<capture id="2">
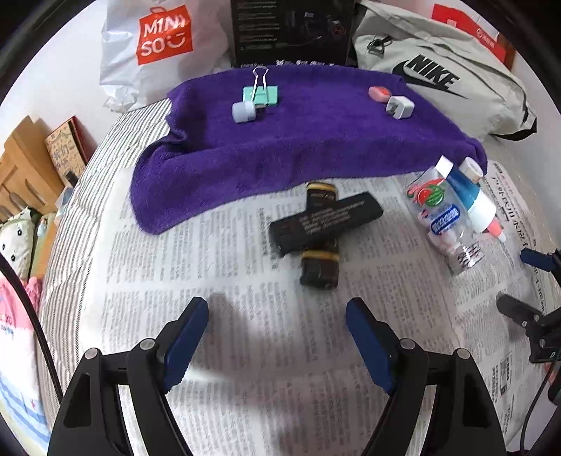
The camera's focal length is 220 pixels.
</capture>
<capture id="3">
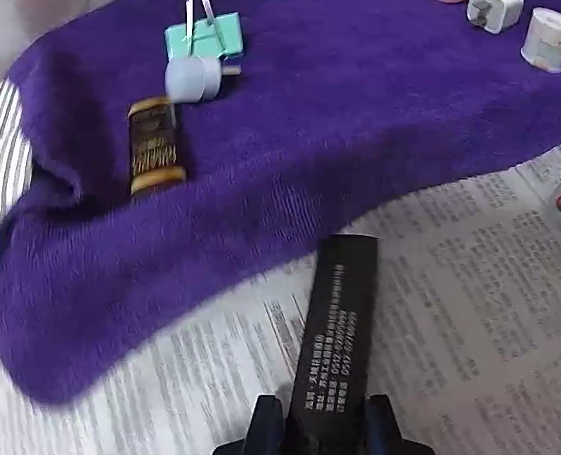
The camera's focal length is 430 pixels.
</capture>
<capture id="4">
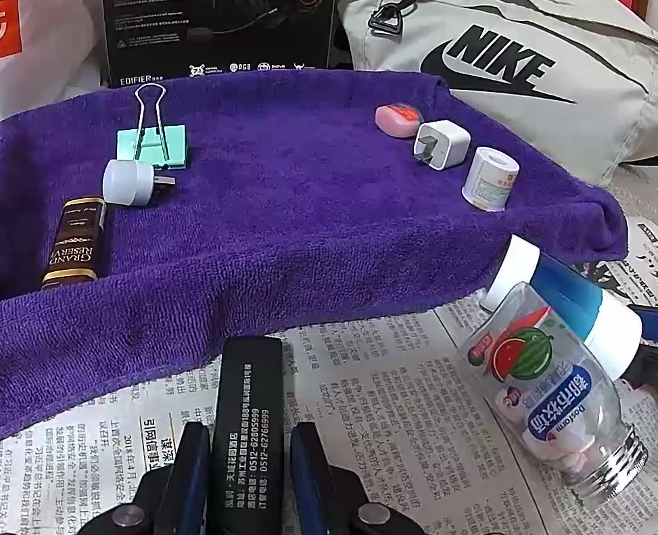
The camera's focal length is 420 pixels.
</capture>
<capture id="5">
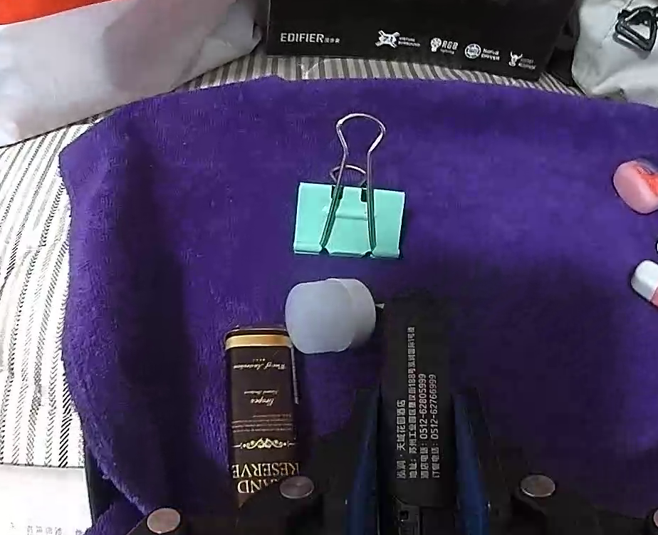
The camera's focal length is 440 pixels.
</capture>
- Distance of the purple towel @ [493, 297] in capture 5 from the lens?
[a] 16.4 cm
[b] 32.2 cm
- a
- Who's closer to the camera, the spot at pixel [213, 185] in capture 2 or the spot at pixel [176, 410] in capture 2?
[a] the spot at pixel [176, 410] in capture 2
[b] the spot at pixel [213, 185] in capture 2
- a
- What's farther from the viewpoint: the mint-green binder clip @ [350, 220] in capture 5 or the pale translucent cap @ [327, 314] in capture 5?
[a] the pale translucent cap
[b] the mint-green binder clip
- b
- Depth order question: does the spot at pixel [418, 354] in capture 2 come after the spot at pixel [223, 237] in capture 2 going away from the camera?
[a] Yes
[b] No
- b
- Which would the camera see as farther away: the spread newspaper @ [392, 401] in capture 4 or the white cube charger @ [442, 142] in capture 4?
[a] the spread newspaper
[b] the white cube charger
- b
